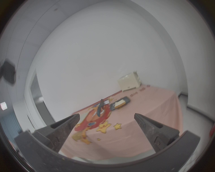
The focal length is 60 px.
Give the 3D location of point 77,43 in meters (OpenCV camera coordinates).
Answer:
(-0.500, -0.712, 0.779)

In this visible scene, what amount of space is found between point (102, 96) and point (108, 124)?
587 millimetres

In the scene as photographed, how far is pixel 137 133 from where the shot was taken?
0.691 ft

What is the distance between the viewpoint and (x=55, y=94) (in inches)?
37.25

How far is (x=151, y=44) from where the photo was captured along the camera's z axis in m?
0.67

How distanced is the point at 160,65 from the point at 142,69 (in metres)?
0.34

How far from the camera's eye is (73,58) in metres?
0.82

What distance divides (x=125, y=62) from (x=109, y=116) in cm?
70.4

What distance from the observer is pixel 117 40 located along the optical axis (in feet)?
2.36

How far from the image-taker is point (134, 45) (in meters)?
0.70

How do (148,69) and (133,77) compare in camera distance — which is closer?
(133,77)

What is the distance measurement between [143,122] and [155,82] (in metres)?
0.95

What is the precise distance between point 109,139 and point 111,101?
0.36 meters

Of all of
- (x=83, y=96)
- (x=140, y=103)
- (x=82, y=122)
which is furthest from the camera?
(x=83, y=96)

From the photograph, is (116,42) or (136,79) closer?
(136,79)

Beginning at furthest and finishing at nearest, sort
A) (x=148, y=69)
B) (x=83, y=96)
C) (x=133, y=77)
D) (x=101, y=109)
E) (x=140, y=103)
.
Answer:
1. (x=83, y=96)
2. (x=148, y=69)
3. (x=133, y=77)
4. (x=101, y=109)
5. (x=140, y=103)

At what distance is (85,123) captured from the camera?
0.37 metres

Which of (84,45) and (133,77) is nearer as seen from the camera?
(133,77)

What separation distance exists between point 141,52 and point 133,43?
181 mm

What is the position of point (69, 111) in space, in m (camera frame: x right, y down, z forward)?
(-0.719, 0.482, 0.946)

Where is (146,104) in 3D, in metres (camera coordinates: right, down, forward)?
(0.200, 0.095, 0.262)

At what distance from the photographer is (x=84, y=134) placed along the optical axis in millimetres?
250

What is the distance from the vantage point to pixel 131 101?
37.0 centimetres
